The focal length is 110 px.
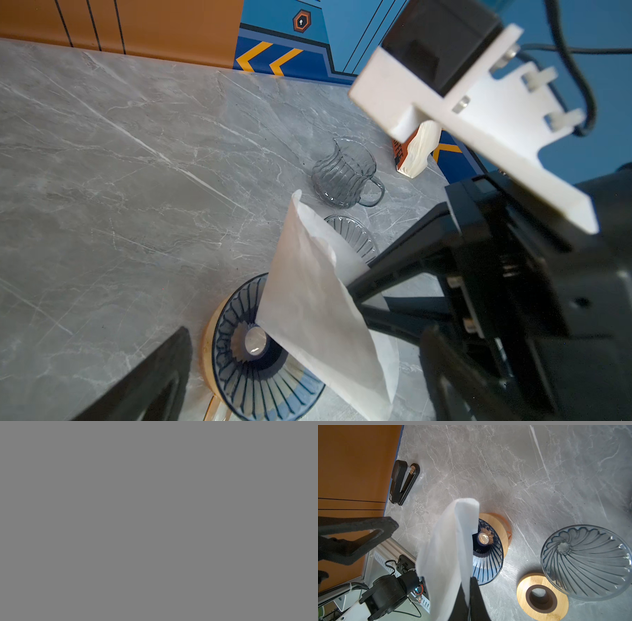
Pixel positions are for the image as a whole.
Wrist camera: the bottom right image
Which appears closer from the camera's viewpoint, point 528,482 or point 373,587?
point 528,482

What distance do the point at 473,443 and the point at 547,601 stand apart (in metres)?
0.405

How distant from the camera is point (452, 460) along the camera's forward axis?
0.329m

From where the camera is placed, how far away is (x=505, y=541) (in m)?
0.191

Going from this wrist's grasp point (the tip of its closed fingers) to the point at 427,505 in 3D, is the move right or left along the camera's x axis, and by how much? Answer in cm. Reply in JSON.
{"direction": "left", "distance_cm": 14.7}

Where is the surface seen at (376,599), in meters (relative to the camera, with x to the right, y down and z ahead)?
(-0.238, 0.188, 0.276)

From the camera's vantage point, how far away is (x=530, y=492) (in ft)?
0.853

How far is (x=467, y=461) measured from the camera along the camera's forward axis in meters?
0.312

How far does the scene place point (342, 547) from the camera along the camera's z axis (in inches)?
4.33

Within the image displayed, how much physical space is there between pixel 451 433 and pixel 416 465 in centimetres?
14.9

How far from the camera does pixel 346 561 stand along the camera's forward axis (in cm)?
11.3

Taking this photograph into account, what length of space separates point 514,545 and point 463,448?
0.288 metres

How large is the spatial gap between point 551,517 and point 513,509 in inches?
3.26

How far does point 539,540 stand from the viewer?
259 millimetres

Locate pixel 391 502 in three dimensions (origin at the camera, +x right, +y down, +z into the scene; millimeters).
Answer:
(-282, -60, 390)

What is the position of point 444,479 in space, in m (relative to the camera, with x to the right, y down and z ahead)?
(-0.085, -0.118, 0.344)

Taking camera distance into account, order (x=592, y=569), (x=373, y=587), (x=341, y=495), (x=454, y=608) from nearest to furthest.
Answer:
(x=454, y=608) → (x=592, y=569) → (x=373, y=587) → (x=341, y=495)

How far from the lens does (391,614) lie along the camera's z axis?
0.486 m

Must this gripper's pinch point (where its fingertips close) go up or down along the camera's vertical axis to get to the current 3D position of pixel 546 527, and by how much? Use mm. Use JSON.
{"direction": "up", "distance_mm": 34}

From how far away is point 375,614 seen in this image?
0.855 feet

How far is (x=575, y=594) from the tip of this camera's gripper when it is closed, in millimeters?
195

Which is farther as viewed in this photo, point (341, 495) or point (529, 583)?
point (341, 495)

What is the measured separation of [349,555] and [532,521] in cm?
30.9

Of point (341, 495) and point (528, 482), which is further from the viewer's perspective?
point (341, 495)

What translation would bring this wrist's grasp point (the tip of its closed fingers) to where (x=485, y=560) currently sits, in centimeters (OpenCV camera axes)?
(2.5, 1.5, 9.6)

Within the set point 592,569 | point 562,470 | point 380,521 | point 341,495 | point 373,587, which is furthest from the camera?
point 341,495

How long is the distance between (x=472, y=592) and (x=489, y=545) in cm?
13.9
